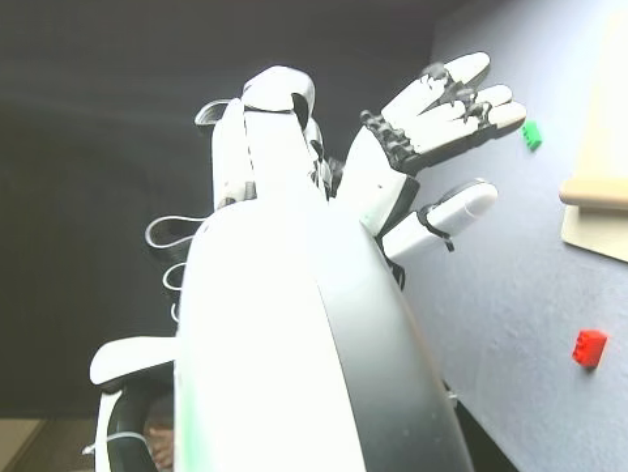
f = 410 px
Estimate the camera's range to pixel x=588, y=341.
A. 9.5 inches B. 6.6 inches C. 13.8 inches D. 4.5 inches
C
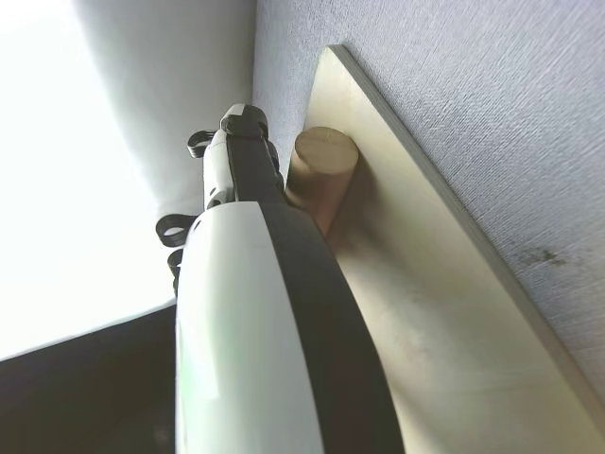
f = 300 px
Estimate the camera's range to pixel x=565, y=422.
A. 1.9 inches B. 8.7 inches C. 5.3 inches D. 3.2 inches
D
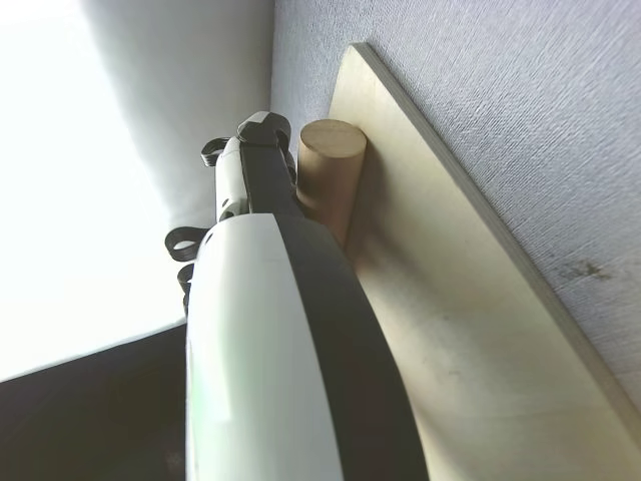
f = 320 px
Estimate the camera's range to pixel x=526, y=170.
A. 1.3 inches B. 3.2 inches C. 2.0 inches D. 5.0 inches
B
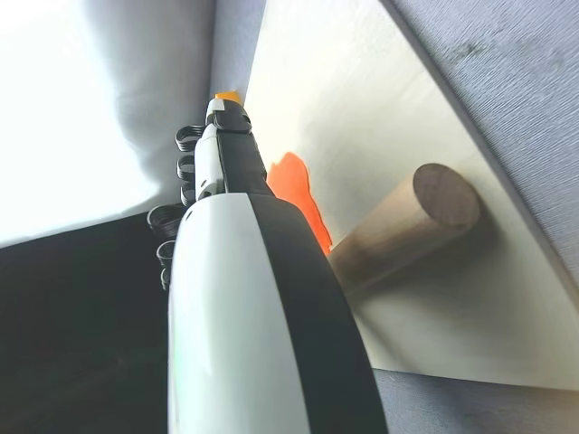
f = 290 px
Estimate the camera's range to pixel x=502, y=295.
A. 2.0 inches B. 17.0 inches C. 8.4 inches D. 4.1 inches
D
